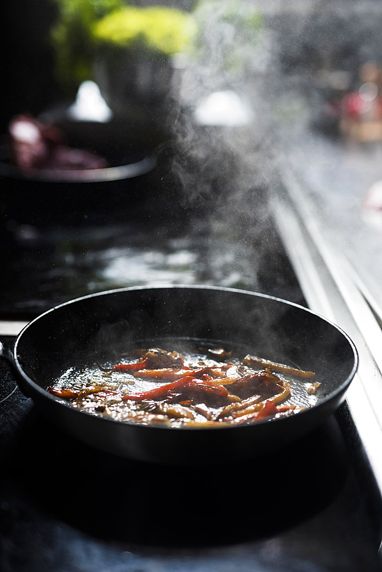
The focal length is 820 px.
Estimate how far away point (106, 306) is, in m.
0.78
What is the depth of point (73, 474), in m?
0.60
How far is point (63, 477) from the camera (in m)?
0.59
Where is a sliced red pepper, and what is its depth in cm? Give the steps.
Position in the image: (178, 389)
Endpoints: (123, 396), (225, 388)
Span in the image = sqrt((225 - 123)^2 + (396 - 388)^2) = 102 px
Physical span: about 8.2 cm
Depth = focal length * physical span / span in the image = 820 * 8.2 / 102 = 65.9 cm
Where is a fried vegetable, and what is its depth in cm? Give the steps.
Position in the image: (276, 366)
Endpoints: (243, 358), (314, 376)
Span in the image = sqrt((314 - 243)^2 + (376 - 358)^2) = 73 px
Physical span: about 6.5 cm
Depth = focal length * physical span / span in the image = 820 * 6.5 / 73 = 73.0 cm
